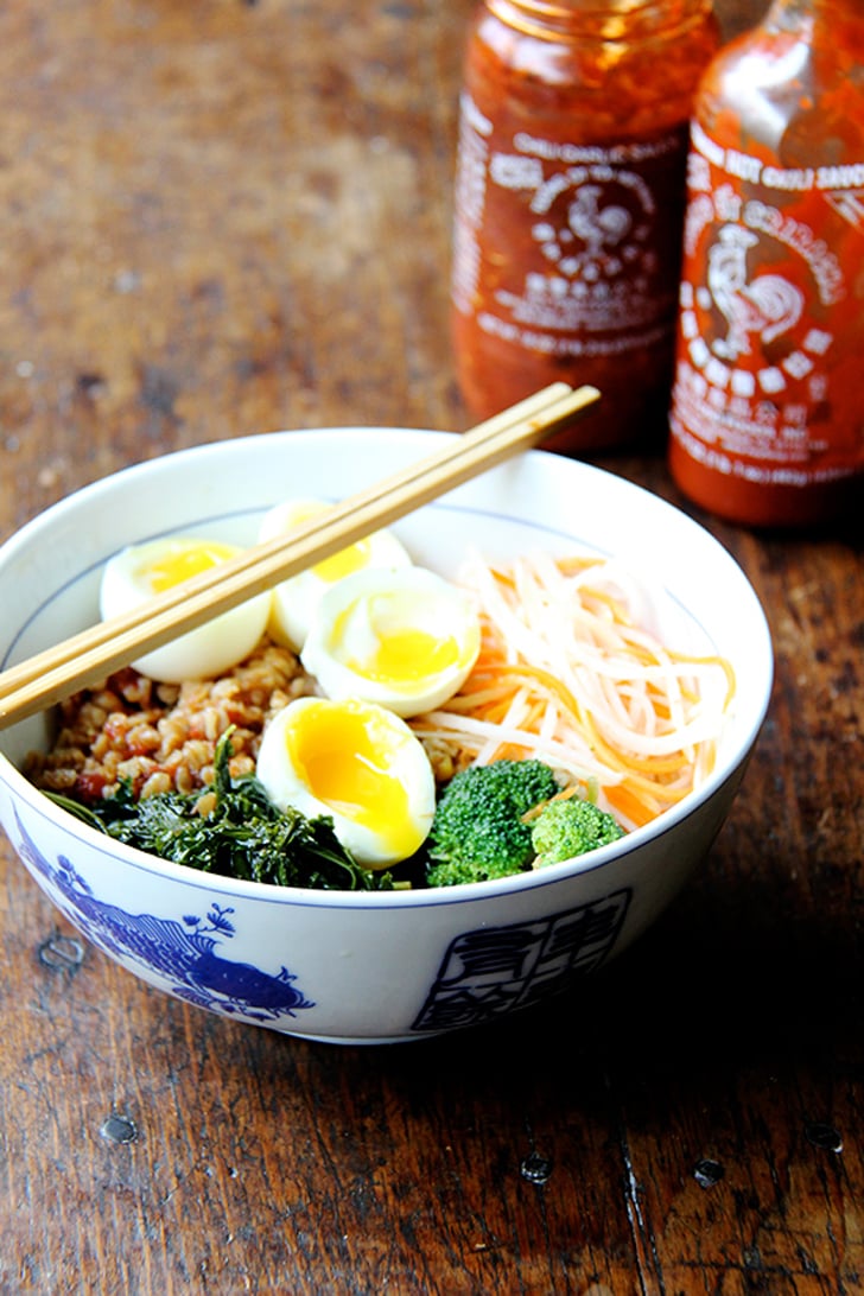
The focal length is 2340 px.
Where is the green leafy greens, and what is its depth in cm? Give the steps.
Pixel: (232, 833)
Edges: (54, 798), (391, 877)
Size in pixels = √((391 − 54)² + (877 − 798)²) = 346 px
Real size ≈ 7.9 cm
Distance = focal length × real size / size in pixels = 2340 × 7.9 / 346 = 53.4 cm
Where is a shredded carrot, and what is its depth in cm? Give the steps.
Pixel: (584, 687)
Edges: (461, 580), (711, 768)
Size in pixels = √((711 − 461)² + (768 − 580)²) = 313 px
Real size ≈ 7.9 cm
Distance = focal length × real size / size in pixels = 2340 × 7.9 / 313 = 59.1 cm
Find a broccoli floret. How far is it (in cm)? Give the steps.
Pixel: (486, 821)
Edges: (433, 885), (537, 761)
Size in pixels = √((537 − 433)² + (885 − 761)²) = 162 px
Real size ≈ 3.8 cm
Distance = focal length × real size / size in pixels = 2340 × 3.8 / 162 = 54.9 cm
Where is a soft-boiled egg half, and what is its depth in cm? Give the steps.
Pixel: (351, 775)
Edges: (274, 717), (426, 833)
Size in pixels = √((426 − 274)² + (833 − 717)²) = 191 px
Real size ≈ 4.6 cm
Distance = focal length × real size / size in pixels = 2340 × 4.6 / 191 = 56.4 cm
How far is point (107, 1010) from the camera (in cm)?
56.7
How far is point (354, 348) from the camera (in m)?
0.808
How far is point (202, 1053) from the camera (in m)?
0.555
